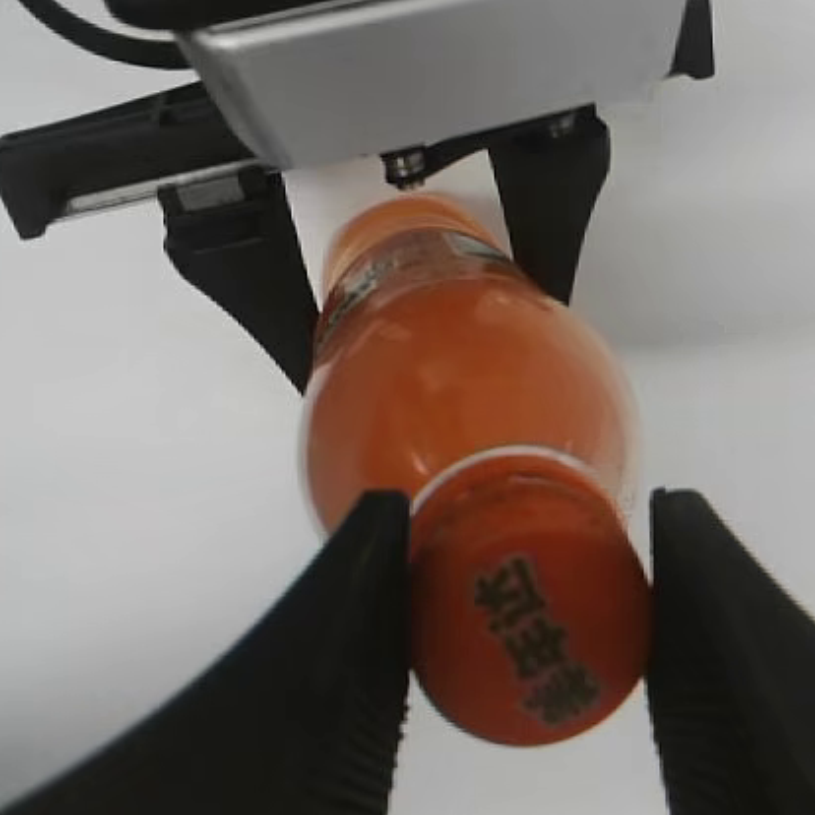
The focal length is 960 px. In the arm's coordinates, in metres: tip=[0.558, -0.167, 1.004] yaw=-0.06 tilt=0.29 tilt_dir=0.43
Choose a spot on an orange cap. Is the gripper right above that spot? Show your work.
Orange cap: at (528, 613)
Where the gripper would land: (532, 572)
Error right in the picture ≈ -0.005 m
Error up in the picture ≈ 0.004 m
Picture right, in the arm's axes = (cos(yaw), sin(yaw)) = (cos(-0.06), sin(-0.06)) = (0.998, -0.060)
Picture up, in the arm's axes = (-sin(yaw), cos(yaw)) = (0.060, 0.998)
Move = error right × picture right + error up × picture up = -0.005 × (0.998, -0.060) + 0.004 × (0.060, 0.998) = (-0.005, 0.004) m
Goal = tip + move = (0.558, -0.167) + (-0.005, 0.004) = (0.553, -0.163) m
Length of the move = √((-0.005)² + 0.004²) = 0.006 m
Lined up (within 0.02 m)? 0.006 < 0.02, so yes
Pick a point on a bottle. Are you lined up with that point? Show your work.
Bottle: at (459, 367)
Where the gripper would land: (532, 572)
Error right in the picture ≈ -0.003 m
Error up in the picture ≈ 0.019 m
Picture right, in the arm's axes = (cos(yaw), sin(yaw)) = (cos(-0.06), sin(-0.06)) = (0.998, -0.060)
Picture up, in the arm's axes = (-sin(yaw), cos(yaw)) = (0.060, 0.998)
Move = error right × picture right + error up × picture up = -0.003 × (0.998, -0.060) + 0.019 × (0.060, 0.998) = (-0.002, 0.019) m
Goal = tip + move = (0.558, -0.167) + (-0.002, 0.019) = (0.556, -0.148) m
Length of the move = √((-0.002)² + 0.019²) = 0.019 m
Lined up (within 0.02 m)? 0.019 < 0.02, so yes
